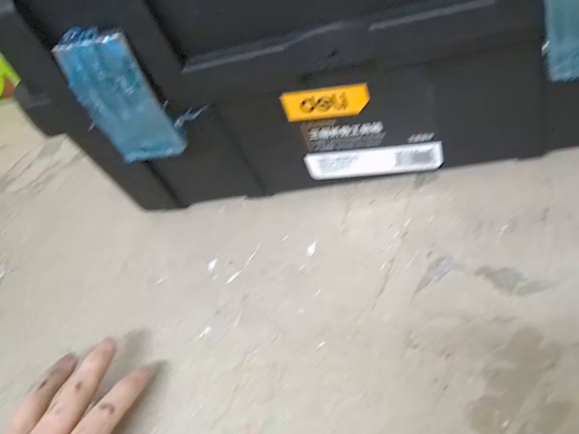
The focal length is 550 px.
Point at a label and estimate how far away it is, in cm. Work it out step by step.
Position in the image: (391, 160)
Edge pixels: (307, 168), (442, 154)
Span in the image = √((442 − 307)² + (168 − 154)²) = 136 px
Real span ≈ 8.8 cm
Distance from the camera = focal length × real span / span in the image = 550 × 8.8 / 136 = 35.6 cm
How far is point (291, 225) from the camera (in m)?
0.37
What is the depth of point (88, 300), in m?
0.39
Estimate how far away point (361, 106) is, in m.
0.31
